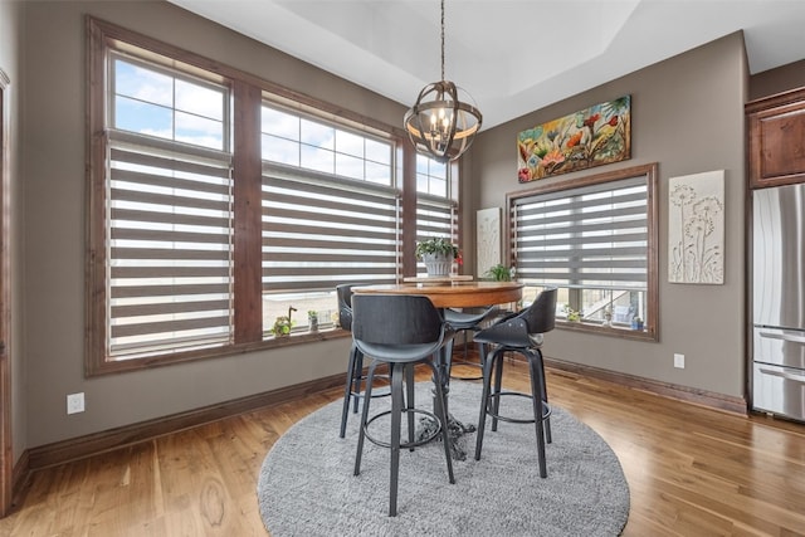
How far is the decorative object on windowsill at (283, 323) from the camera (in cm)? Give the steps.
Edge pixels: (290, 305), (281, 337)
Actual size ≈ 29.5 cm
Size in the image = √((290 − 281)² + (337 − 305)²) = 33 px
Focal length ≈ 350 px
Depth = focal length × actual size ÷ size in the image = 350 × 29.5 ÷ 33 = 312.9 cm
